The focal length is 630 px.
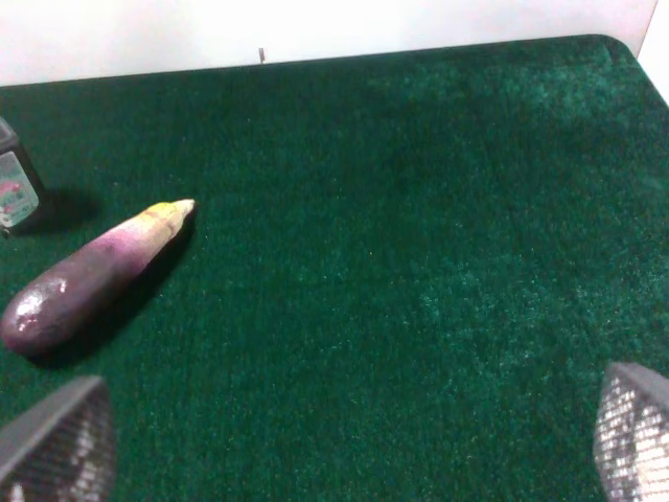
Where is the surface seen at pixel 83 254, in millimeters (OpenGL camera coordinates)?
(-178, 0, -453)

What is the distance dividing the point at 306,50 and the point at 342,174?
7.47 inches

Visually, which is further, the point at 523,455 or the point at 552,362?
the point at 552,362

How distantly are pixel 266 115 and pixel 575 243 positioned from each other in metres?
0.309

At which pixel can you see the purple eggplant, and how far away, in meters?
(90, 281), 0.441 meters

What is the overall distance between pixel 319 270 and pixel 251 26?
0.997 ft

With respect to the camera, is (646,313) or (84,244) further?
(84,244)

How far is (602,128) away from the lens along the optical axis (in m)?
0.576

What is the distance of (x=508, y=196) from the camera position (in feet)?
1.726

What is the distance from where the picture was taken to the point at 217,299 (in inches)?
18.48

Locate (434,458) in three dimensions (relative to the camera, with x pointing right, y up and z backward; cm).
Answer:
(6.2, -12.3, -38.3)

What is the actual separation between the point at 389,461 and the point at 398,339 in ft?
0.287

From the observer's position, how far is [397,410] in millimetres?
405

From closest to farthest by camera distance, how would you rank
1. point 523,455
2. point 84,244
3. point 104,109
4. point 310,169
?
point 523,455
point 84,244
point 310,169
point 104,109

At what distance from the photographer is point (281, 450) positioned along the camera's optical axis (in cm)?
39.1

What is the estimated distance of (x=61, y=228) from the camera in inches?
20.71

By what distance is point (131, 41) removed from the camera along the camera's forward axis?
650 millimetres

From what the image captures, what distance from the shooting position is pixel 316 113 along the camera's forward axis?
0.614 m
